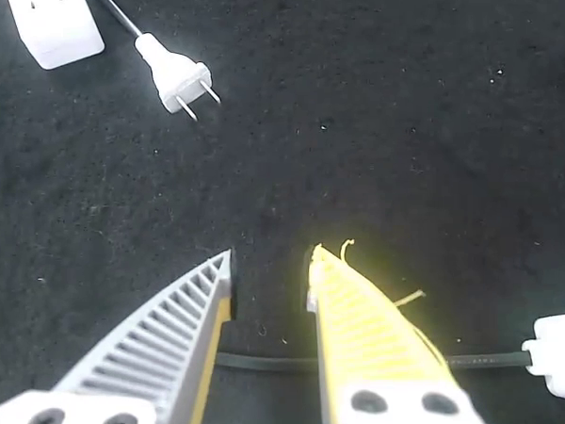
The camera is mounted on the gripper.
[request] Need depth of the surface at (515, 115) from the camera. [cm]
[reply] about 20.3 centimeters
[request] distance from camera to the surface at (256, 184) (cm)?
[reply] about 18.6 centimeters
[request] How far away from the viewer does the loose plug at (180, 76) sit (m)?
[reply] about 0.189 meters
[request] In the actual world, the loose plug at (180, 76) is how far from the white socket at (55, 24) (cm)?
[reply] about 6.0 centimeters
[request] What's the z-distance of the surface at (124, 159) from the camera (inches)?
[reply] about 7.4 inches
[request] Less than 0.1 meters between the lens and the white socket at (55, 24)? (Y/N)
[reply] N
